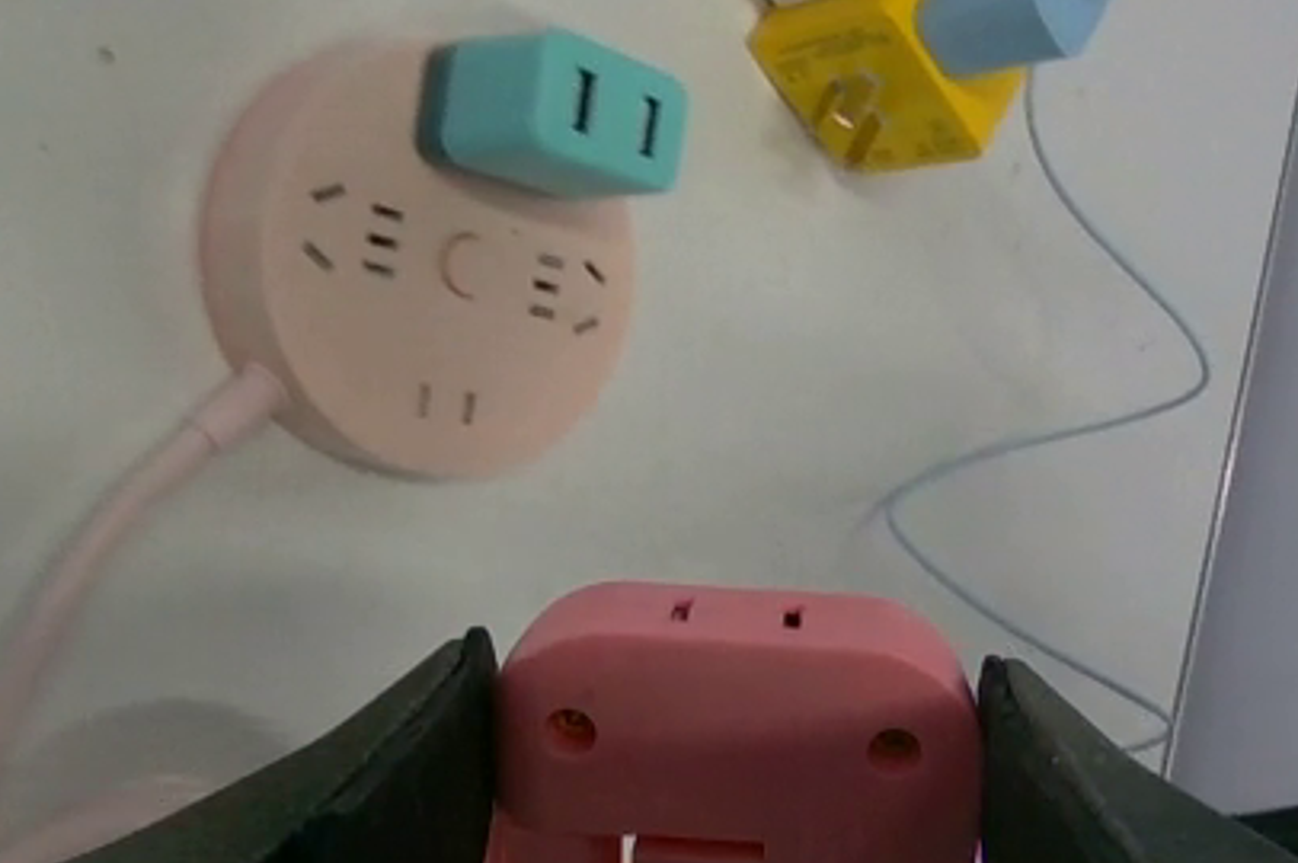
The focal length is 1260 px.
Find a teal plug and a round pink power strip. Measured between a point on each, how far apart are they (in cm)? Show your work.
Teal plug: at (551, 113), depth: about 24.9 cm
Round pink power strip: at (436, 314), depth: about 28.7 cm
Offset across the image: about 4.8 cm
Depth offset = 28.7 - 24.9 = 3.8 cm
Total distance = sqrt(offset across the image^2 + depth offset^2) = sqrt(4.8^2 + 3.8^2) = 6.1 cm
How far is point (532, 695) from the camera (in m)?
0.137
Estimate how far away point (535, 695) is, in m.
0.137
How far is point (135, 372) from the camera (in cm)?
26.7
